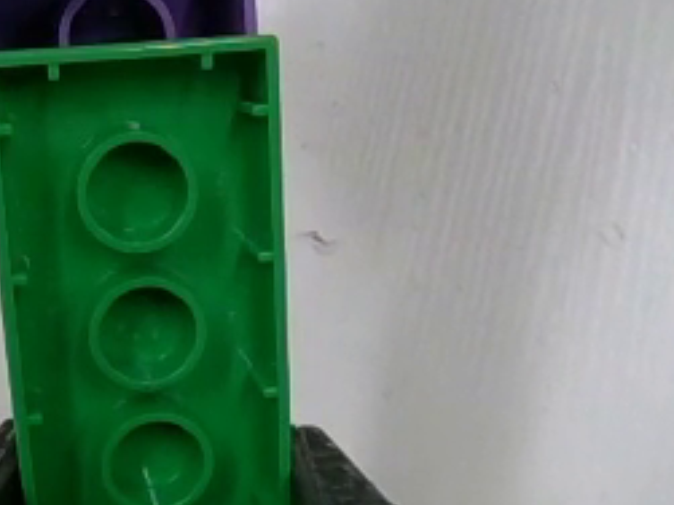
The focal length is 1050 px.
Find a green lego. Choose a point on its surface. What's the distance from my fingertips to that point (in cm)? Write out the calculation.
Where the fingertips would meet: pixel (159, 446), depth ≈ 14.9 cm
Green lego: pixel (130, 154), depth ≈ 11.8 cm
Ahead = object depth − fingertip depth = 11.8 − 14.9 = -3.1 cm
Right of the fingertips ≈ -0.2 cm
Down from the fingertips ≈ -3.6 cm
Distance = √(ahead² + right² + down²) = √((-3.1)² + (-0.2)² + (-3.6)²) = 4.8 cm
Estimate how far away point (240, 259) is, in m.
0.122
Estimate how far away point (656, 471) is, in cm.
30.7
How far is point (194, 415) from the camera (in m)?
0.123
